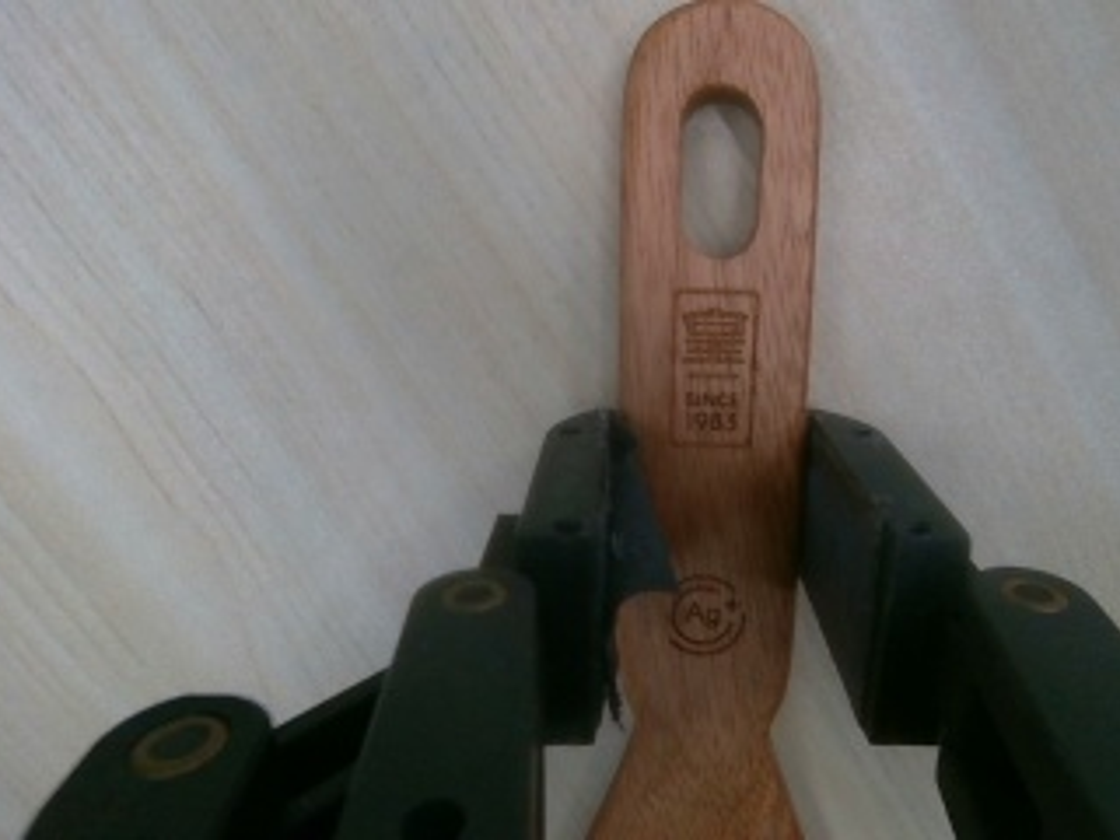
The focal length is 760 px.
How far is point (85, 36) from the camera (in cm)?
10.7
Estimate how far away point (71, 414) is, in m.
0.119
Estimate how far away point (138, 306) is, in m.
0.115
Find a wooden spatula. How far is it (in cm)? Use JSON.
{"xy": [719, 351], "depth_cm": 9.1}
